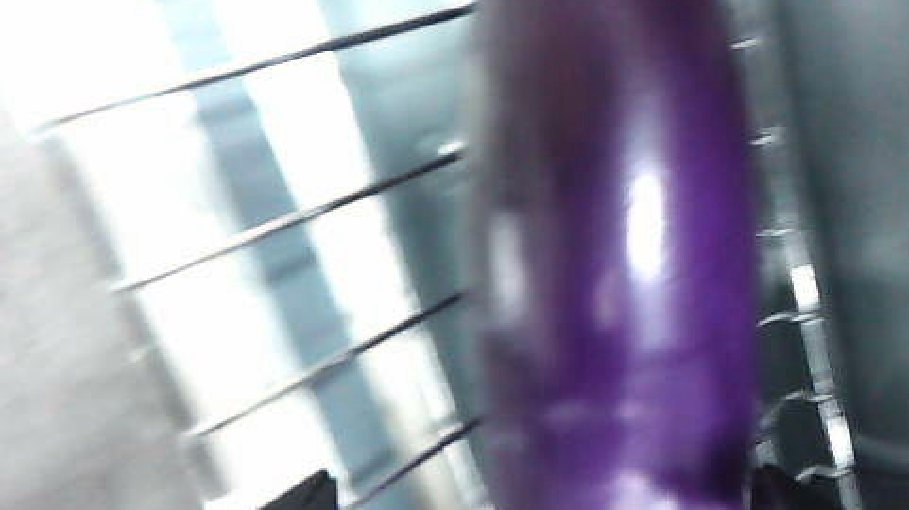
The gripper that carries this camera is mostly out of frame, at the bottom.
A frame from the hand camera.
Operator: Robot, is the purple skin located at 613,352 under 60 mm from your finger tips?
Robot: yes
